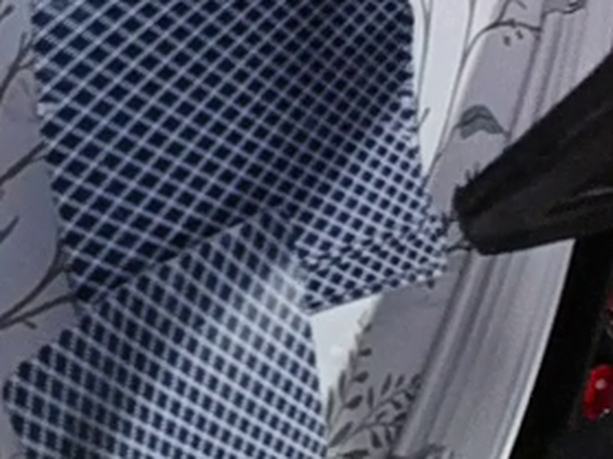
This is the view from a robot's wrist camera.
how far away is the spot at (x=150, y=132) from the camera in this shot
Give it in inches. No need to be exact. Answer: 5 in or so.
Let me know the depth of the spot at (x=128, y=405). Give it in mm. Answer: 115 mm or so.
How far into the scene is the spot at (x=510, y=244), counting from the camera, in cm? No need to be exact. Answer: Somewhere near 13 cm.
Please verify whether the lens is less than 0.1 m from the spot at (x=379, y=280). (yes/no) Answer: No
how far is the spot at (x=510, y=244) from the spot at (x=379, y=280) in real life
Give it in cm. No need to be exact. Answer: That's roughly 4 cm.
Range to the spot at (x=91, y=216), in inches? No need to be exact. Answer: Depth: 4 in.
